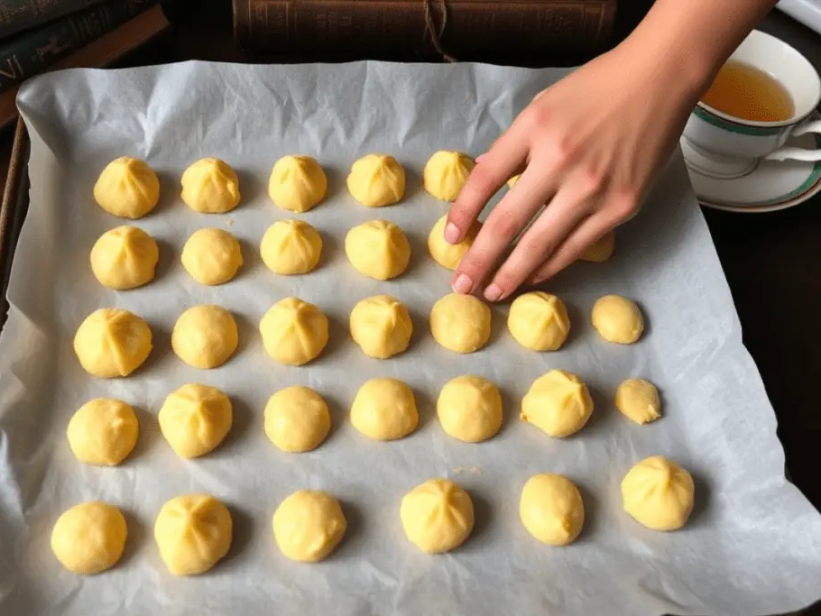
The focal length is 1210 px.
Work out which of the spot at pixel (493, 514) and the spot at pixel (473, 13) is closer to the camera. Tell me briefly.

Looks like the spot at pixel (493, 514).

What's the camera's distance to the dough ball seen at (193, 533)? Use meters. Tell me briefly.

Maybe 0.519 m.

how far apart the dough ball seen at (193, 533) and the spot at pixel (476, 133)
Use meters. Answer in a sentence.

It comes to 0.274 m.

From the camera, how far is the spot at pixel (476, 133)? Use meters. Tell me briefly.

0.660 m, roughly.

